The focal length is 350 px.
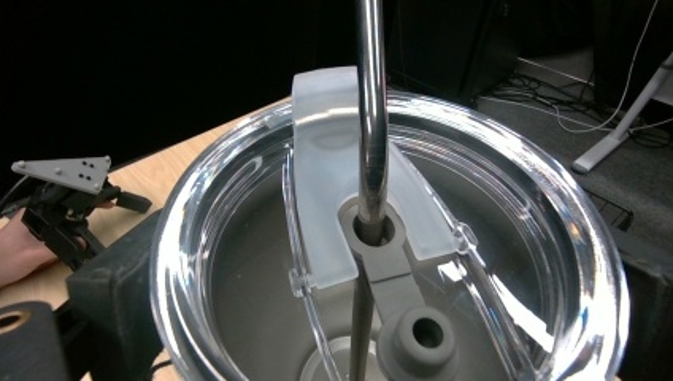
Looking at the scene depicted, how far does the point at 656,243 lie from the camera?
49.94 inches

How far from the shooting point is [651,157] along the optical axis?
1623mm

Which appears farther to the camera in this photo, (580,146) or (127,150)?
(580,146)

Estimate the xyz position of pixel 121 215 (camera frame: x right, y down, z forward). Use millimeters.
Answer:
(-302, 35, 483)

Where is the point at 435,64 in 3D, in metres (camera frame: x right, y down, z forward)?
(0.480, -0.607, 1.657)

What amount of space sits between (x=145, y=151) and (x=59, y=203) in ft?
3.350

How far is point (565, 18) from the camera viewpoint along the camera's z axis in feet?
6.000

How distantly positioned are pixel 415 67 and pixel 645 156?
3.853ft

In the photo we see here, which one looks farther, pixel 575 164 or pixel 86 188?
pixel 575 164

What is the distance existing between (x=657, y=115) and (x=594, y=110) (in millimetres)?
256

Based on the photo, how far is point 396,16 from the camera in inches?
64.24

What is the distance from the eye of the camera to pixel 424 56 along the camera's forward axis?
166.3cm

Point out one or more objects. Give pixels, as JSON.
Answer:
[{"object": "clear plastic lid", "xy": [389, 238]}, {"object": "metal straw", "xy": [369, 111]}]

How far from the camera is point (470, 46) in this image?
1.518 meters

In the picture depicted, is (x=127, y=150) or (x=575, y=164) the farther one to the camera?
(x=575, y=164)

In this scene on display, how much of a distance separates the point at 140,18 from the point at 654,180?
2.120m

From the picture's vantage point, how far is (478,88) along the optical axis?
5.791 ft

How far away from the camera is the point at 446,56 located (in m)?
1.601
